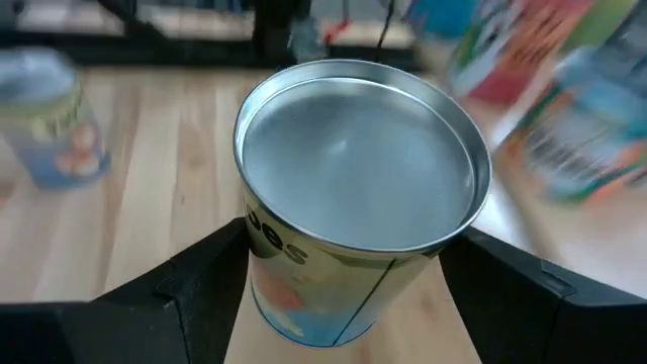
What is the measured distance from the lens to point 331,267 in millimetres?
77

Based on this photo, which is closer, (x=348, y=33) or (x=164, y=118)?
(x=164, y=118)

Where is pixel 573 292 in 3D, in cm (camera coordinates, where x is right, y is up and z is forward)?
(4.8, -2.1, 6.2)

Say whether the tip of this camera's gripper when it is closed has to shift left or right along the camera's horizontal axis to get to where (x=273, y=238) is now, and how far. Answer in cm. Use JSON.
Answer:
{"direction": "left", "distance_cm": 2.2}

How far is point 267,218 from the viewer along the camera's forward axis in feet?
0.253

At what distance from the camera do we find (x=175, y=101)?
41.8cm

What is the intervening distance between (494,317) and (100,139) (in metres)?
0.355

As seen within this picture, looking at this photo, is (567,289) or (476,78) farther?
(476,78)

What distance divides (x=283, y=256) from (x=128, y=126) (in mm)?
367

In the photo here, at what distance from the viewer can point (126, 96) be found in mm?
409

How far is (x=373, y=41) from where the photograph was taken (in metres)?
0.580

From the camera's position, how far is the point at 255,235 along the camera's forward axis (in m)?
0.090

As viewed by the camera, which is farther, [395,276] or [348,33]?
[348,33]

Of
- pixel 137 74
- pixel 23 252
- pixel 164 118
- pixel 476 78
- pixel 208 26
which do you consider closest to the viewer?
pixel 476 78

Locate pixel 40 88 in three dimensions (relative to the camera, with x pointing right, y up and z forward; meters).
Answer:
(-0.216, 0.073, 0.252)

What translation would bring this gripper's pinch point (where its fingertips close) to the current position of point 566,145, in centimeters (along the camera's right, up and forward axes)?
(11.7, 3.8, 6.0)

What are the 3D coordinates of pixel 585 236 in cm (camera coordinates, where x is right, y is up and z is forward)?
(13.6, -2.8, 16.8)

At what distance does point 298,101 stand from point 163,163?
293 mm

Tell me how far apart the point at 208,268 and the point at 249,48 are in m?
0.479

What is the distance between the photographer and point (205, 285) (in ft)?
0.237

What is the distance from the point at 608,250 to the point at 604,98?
7.5 centimetres

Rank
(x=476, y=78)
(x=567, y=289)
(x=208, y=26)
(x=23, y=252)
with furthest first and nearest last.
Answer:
(x=208, y=26) → (x=23, y=252) → (x=476, y=78) → (x=567, y=289)

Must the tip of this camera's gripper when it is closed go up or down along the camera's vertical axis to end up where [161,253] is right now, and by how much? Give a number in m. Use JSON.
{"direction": "down", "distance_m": 0.042}

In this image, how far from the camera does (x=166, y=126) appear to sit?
0.383 m

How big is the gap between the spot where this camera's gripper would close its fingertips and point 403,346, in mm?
195

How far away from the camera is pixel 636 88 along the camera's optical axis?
0.175 meters

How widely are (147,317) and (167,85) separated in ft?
1.476
